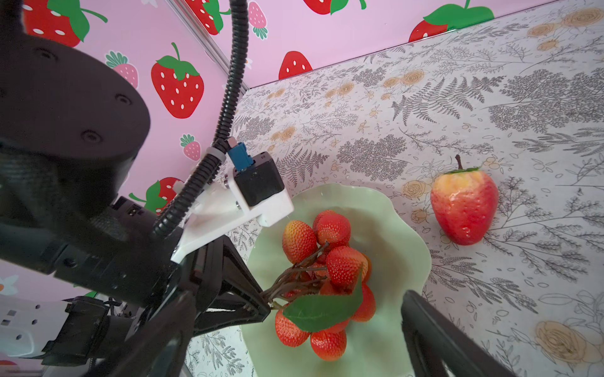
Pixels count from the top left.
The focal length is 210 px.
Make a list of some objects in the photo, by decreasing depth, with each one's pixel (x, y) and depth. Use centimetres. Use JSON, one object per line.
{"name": "red artificial strawberry", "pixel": [294, 63], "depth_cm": 71.1}
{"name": "red artificial strawberry", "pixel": [424, 29], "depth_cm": 47.6}
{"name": "light green plate", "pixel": [401, 260], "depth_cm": 22.7}
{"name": "red artificial strawberry", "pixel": [334, 228], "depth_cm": 22.2}
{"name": "red artificial strawberry", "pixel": [464, 202], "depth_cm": 21.9}
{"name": "red artificial strawberry", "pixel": [327, 288], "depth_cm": 19.8}
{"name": "red artificial strawberry", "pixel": [344, 263], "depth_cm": 19.5}
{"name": "red artificial strawberry", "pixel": [367, 309], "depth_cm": 19.5}
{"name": "red artificial strawberry", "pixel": [328, 346], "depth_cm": 19.2}
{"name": "red artificial strawberry", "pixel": [289, 334], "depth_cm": 18.9}

